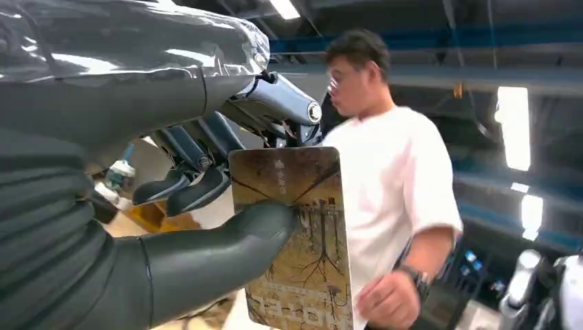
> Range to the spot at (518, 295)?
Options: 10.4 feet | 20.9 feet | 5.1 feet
5.1 feet
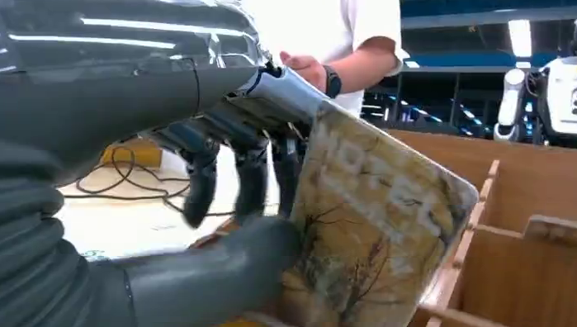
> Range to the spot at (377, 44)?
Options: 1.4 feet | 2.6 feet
2.6 feet
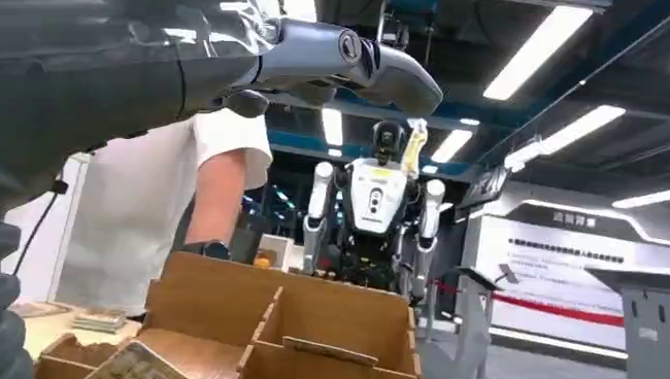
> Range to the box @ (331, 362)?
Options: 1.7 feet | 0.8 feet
0.8 feet
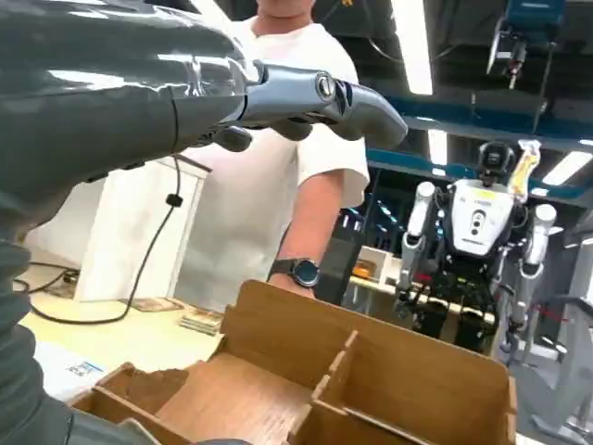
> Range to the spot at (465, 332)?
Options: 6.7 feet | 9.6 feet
6.7 feet
